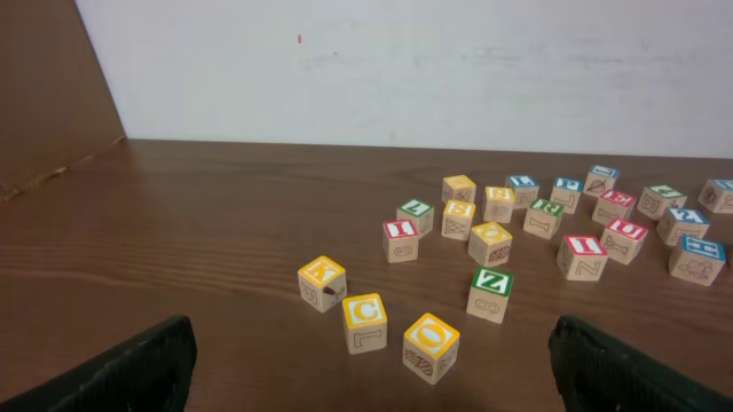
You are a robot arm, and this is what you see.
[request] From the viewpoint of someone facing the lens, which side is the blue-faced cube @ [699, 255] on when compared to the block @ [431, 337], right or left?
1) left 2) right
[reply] 1)
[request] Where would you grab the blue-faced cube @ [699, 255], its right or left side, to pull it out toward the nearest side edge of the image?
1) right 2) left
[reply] 1)
